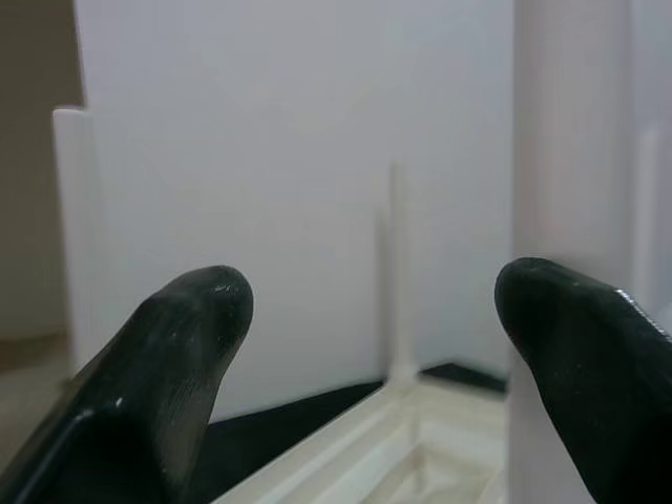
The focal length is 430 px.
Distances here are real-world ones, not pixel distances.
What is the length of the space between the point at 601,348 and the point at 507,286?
0.104 feet

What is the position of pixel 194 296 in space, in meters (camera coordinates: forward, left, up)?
(0.077, 0.026, -0.008)

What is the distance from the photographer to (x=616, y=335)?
2.51 inches

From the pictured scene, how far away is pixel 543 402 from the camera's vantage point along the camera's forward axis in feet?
0.281

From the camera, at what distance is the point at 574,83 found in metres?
0.097

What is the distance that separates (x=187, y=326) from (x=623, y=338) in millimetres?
67

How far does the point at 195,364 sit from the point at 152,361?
1.1cm

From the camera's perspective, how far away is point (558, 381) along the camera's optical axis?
0.078 meters

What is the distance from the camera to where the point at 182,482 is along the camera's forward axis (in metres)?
0.068

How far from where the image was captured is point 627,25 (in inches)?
3.66

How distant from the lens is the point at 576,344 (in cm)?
7.3

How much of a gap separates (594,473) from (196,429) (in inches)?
2.62

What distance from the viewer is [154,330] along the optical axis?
6.5cm

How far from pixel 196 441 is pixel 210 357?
1.5cm

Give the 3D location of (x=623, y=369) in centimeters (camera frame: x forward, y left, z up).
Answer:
(6.2, -4.1, -1.7)

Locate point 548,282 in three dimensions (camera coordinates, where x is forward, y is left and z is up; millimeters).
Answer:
(83, -41, -6)

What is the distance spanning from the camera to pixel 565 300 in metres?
0.077
